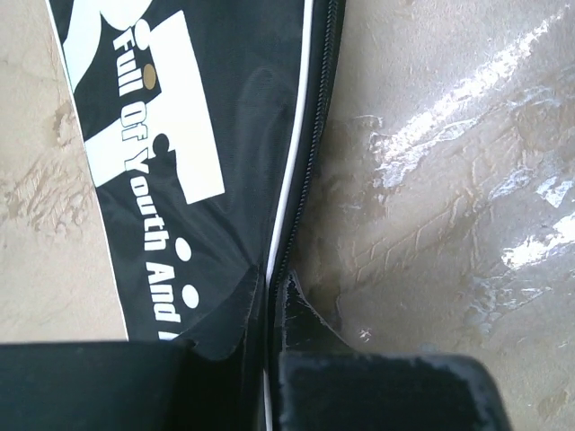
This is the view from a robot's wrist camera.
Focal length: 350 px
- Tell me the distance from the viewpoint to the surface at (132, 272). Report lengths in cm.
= 18.6
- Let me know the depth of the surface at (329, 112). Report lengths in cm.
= 16.5
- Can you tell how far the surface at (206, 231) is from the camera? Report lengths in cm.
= 15.8
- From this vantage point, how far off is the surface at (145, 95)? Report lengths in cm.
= 16.8
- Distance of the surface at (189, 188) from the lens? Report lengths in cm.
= 15.9
